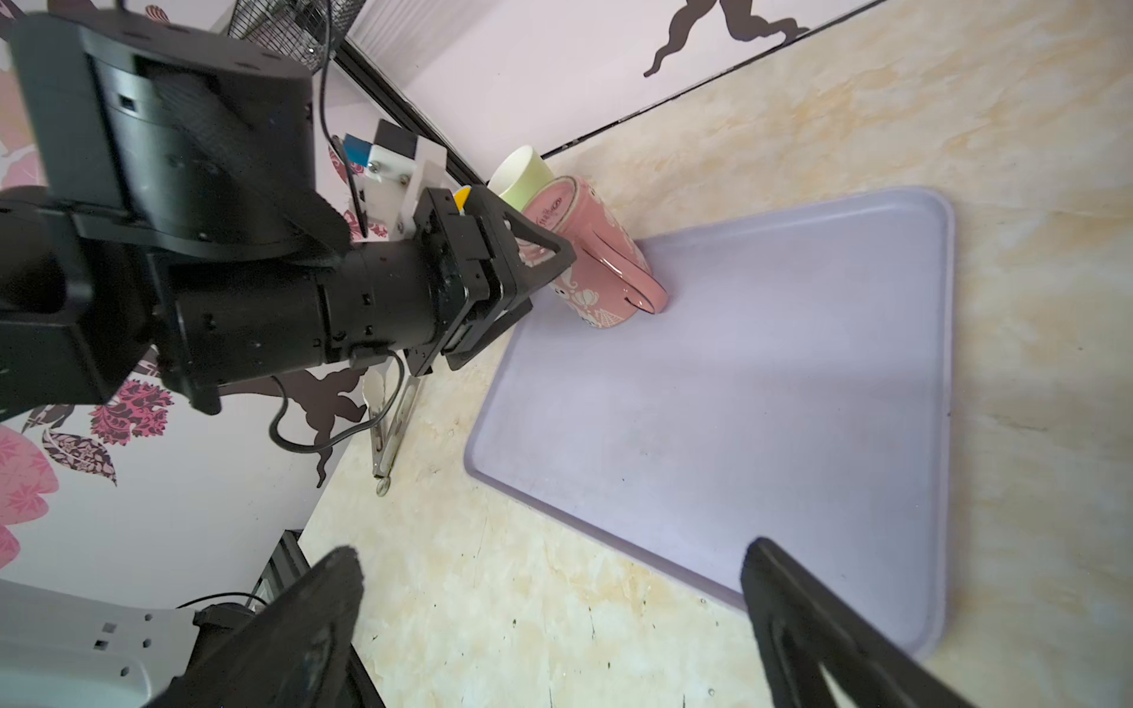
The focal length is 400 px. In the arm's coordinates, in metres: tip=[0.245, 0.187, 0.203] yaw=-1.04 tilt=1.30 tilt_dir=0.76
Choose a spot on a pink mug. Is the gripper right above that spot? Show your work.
Pink mug: pixel (608, 286)
Going straight down, the gripper lands at: (790, 663)
Gap right in the image ≈ -0.044 m
Gap up in the image ≈ 0.253 m
Image right, in the arm's axes = (cos(yaw), sin(yaw)) = (cos(-1.04), sin(-1.04)) = (0.506, -0.862)
Image up, in the arm's axes = (-sin(yaw), cos(yaw)) = (0.862, 0.506)
Move = gap right × image right + gap up × image up = -0.044 × (0.506, -0.862) + 0.253 × (0.862, 0.506) = (0.196, 0.166) m
New position = tip + move = (0.245, 0.187) + (0.196, 0.166) = (0.441, 0.353) m
Length of the move = √(0.196² + 0.166²) = 0.257 m
Lined up (within 0.02 m)? 0.257 ≥ 0.02, so no
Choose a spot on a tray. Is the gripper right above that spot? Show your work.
Tray: pixel (698, 429)
Going straight down, the gripper lands at: (790, 663)
Gap right in the image ≈ -0.014 m
Gap up in the image ≈ 0.130 m
Image right, in the arm's axes = (cos(yaw), sin(yaw)) = (cos(-1.04), sin(-1.04)) = (0.506, -0.862)
Image up, in the arm's axes = (-sin(yaw), cos(yaw)) = (0.862, 0.506)
Move = gap right × image right + gap up × image up = -0.014 × (0.506, -0.862) + 0.130 × (0.862, 0.506) = (0.105, 0.078) m
New position = tip + move = (0.245, 0.187) + (0.105, 0.078) = (0.350, 0.265) m
Length of the move = √(0.105² + 0.078²) = 0.131 m
Lined up (within 0.02 m)? 0.131 ≥ 0.02, so no
